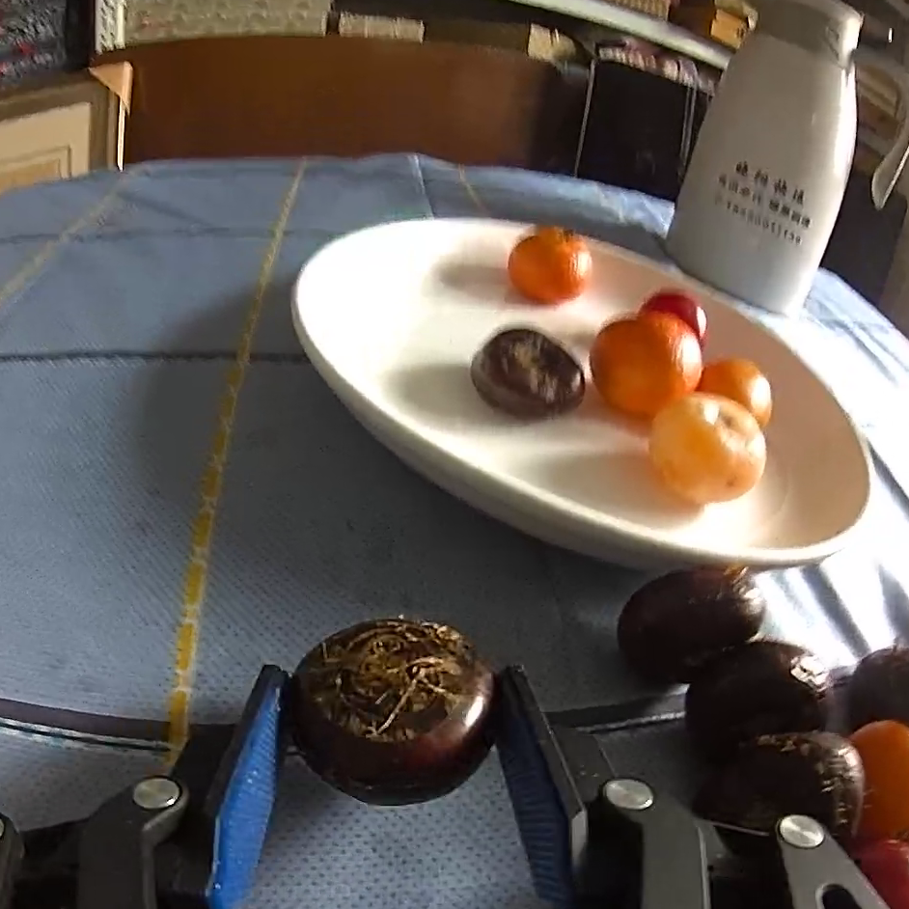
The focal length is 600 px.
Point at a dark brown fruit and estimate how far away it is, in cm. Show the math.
Position in the image: (390, 700)
Edge pixels: (293, 707), (485, 715)
Span in the image = √((485 - 293)² + (715 - 707)²) = 192 px
True span ≈ 3.6 cm
Depth = focal length × true span / span in the image = 600 × 3.6 / 192 = 11.2 cm
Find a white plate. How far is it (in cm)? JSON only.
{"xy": [396, 303], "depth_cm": 26.5}
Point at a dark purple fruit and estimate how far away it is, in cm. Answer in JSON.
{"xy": [760, 686], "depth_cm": 11.7}
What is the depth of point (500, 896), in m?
0.113
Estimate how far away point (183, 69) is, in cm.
80.0
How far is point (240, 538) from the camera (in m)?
0.176
